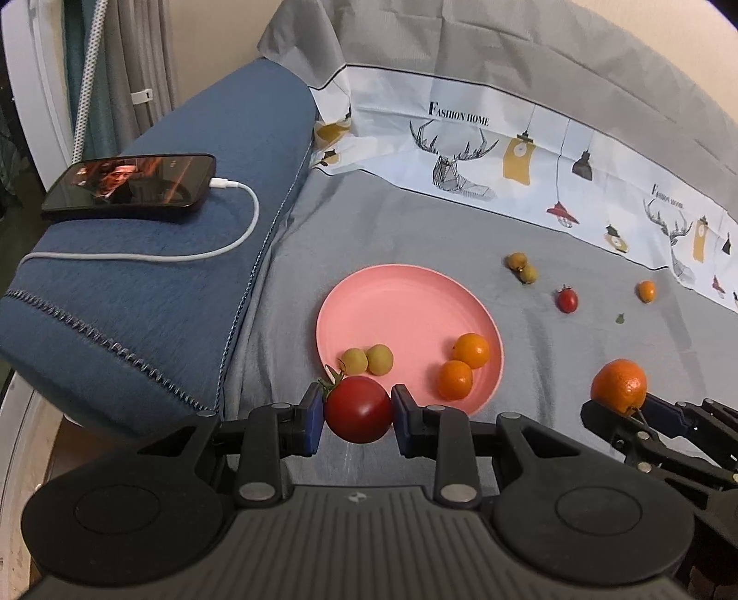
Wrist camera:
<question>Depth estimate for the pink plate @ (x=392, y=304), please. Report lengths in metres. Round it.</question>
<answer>Around 0.39m.</answer>
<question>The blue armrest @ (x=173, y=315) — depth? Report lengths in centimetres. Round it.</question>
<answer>That's 21cm.</answer>
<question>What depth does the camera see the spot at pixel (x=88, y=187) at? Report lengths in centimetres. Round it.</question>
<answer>About 21cm from the camera.</answer>
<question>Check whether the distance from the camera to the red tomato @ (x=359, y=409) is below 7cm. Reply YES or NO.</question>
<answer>NO</answer>
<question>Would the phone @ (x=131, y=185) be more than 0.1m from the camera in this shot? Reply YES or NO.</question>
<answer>YES</answer>
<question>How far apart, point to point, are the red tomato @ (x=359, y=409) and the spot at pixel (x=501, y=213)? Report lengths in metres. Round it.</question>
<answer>Around 0.53m.</answer>
